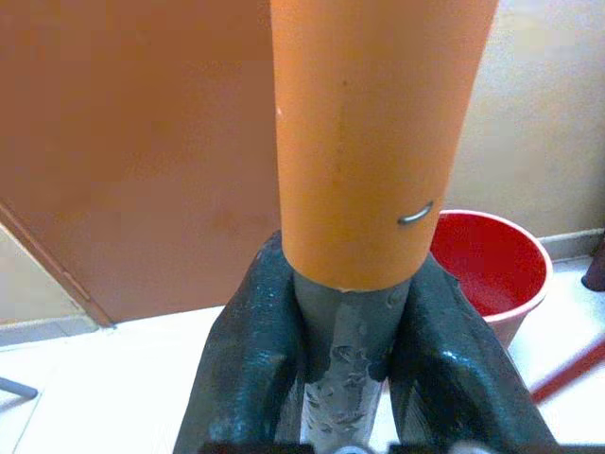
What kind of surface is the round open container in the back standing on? It's standing on a pale, nearly white floor.
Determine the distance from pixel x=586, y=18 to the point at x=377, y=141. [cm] Roughly 79.5 cm in a straight line.
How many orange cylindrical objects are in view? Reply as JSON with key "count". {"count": 1}
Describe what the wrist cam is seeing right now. A large orange cylindrical object with a grey lower section fills the middle of the view, with dark shapes on either side of its lower end. Behind it are a red round container on a pale floor, a brown panel and a beige wall.
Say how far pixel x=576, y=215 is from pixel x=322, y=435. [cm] Somewhere around 103.1 cm.
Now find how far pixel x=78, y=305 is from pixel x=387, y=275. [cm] approx 114.6 cm
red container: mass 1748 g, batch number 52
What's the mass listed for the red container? The red container's listed mass is 1748 g.
